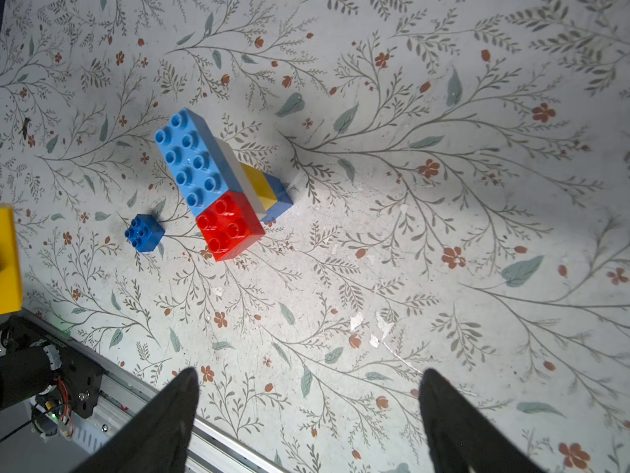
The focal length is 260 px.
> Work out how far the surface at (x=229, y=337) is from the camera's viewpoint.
about 0.302 m
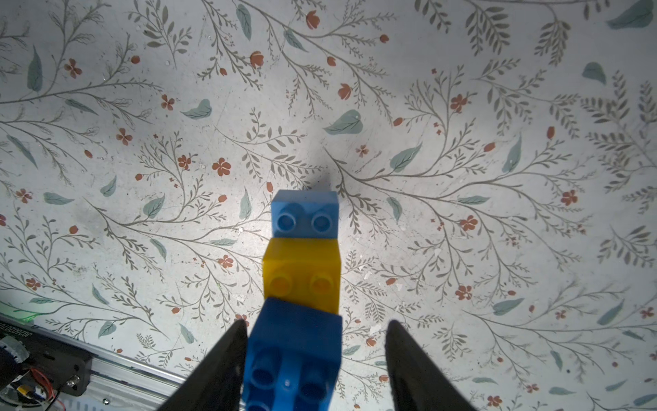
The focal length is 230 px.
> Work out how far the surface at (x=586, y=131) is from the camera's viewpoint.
about 0.199 m
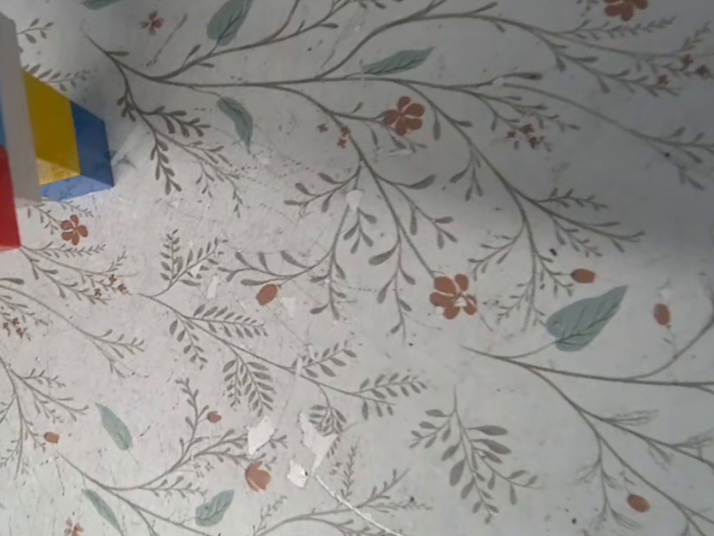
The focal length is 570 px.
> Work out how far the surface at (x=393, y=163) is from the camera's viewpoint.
about 0.269 m
